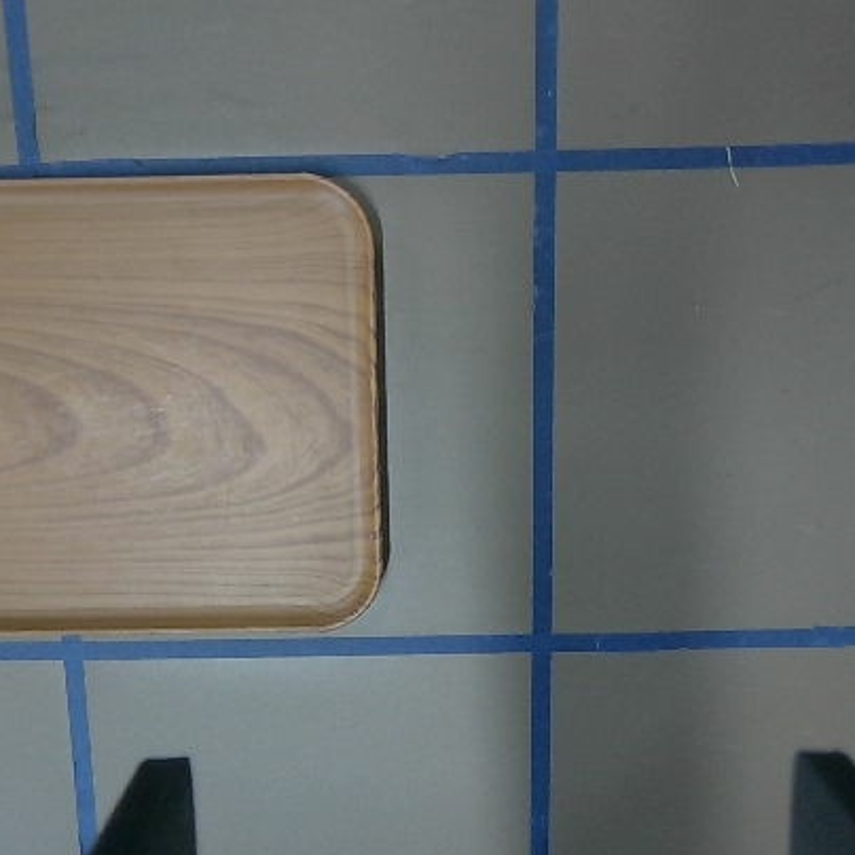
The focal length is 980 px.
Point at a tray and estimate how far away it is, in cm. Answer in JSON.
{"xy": [45, 403], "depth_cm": 48.2}
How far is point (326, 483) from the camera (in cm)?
48.7
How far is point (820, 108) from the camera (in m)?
0.453
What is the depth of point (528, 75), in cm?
45.2
